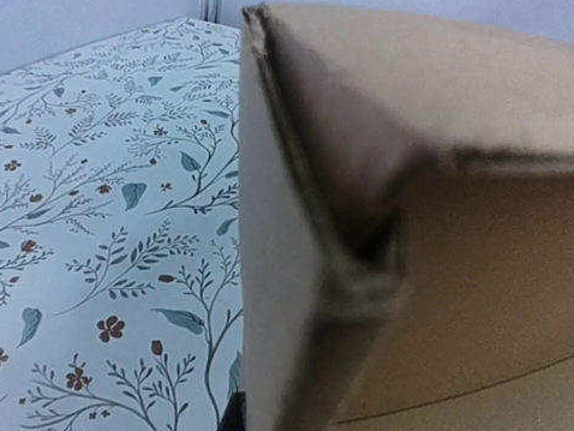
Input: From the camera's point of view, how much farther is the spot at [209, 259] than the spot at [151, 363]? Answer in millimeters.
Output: About 62 millimeters.
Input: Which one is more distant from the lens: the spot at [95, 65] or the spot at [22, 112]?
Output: The spot at [95, 65] is deeper.
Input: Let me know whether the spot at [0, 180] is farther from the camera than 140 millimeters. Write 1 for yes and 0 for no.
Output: 1
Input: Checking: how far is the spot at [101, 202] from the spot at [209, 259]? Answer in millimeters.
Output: I'd say 100 millimeters.
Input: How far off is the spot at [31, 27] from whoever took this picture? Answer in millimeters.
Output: It's 452 millimeters away.
